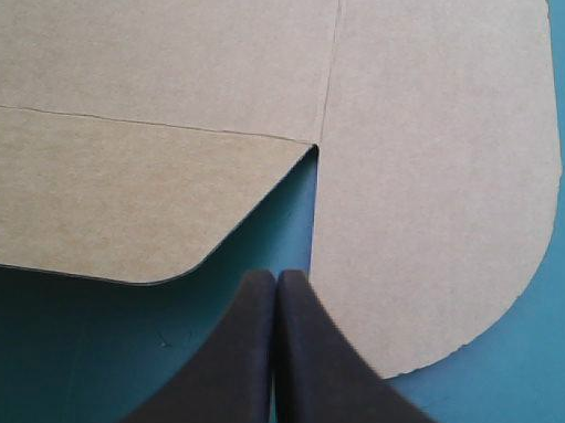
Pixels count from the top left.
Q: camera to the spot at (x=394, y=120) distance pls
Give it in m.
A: Approx. 0.234 metres.
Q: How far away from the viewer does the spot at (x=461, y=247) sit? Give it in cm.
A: Approx. 21.7 centimetres.
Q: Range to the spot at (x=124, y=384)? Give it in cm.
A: Approx. 20.7 centimetres.
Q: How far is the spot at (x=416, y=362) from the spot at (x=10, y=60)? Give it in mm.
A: Approx. 222 millimetres.
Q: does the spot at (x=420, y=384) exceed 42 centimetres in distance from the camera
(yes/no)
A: No.
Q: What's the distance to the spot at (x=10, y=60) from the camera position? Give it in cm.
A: Approx. 25.2 centimetres.
